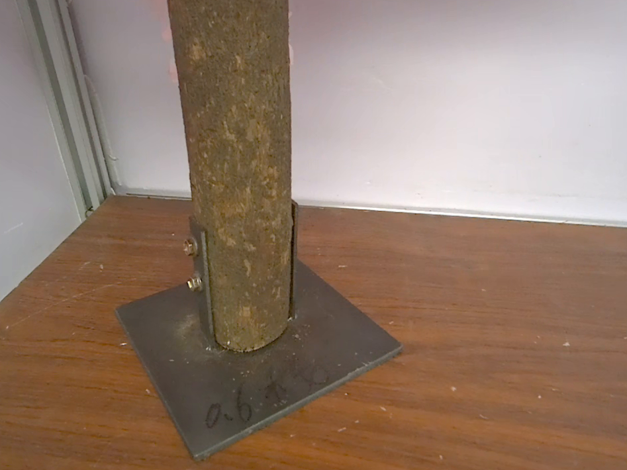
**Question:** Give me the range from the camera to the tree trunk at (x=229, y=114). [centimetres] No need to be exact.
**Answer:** 20 centimetres

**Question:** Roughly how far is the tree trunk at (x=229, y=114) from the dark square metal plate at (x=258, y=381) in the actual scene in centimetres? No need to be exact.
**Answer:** 13 centimetres

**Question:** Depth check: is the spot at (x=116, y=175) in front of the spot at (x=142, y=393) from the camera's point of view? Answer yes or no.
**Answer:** no

